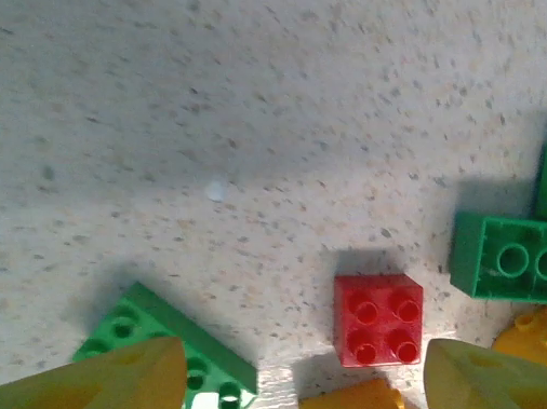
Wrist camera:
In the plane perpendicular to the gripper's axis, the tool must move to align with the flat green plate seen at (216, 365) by 0.032 meters to the left and 0.051 meters down.
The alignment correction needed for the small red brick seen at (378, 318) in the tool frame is 0.029 meters to the right and 0.038 meters down.
